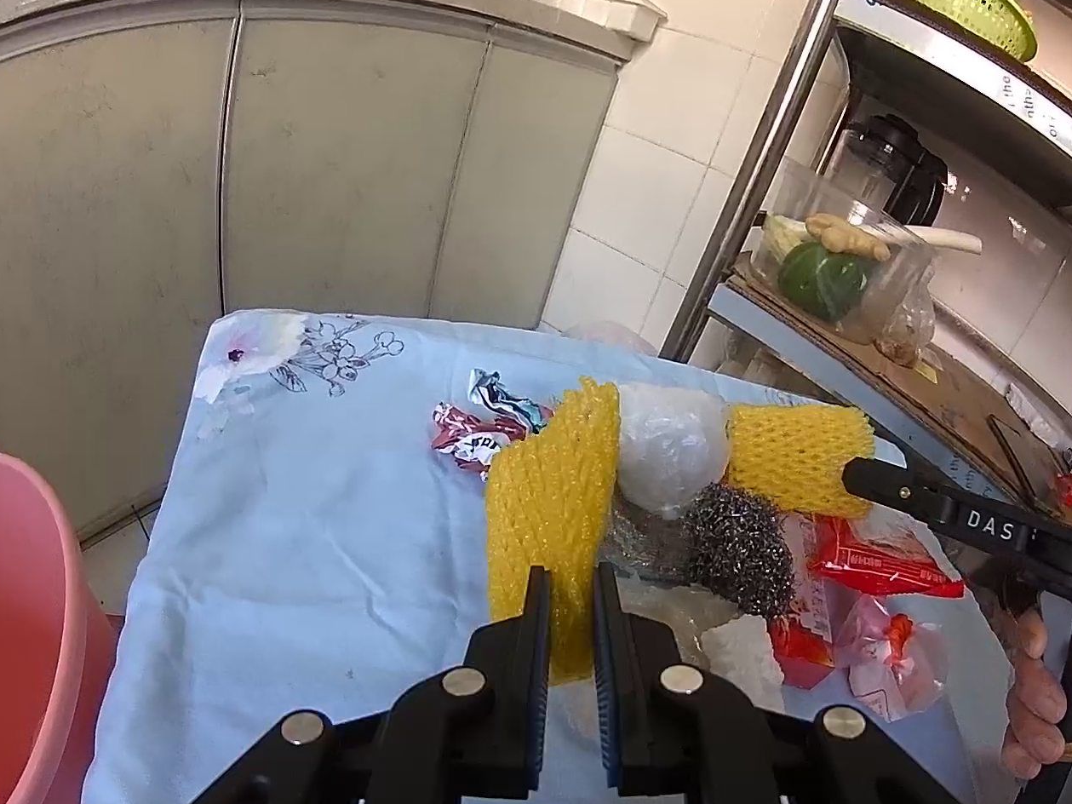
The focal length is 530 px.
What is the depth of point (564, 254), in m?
1.148
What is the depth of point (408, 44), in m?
0.516
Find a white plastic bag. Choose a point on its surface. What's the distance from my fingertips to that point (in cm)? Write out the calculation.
Where the fingertips would meet: at (572, 587), depth ≈ 13.1 cm
White plastic bag: at (673, 430), depth ≈ 21.7 cm
Forward = object depth − fingertip depth = 21.7 − 13.1 = 8.6 cm
Right of the fingertips ≈ 4.2 cm
Down from the fingertips ≈ -4.3 cm
Straight-line distance = √(forward² + right² + down²) = √(8.6² + 4.2² + (-4.3)²) = 10.5 cm
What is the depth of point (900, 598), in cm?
29.7
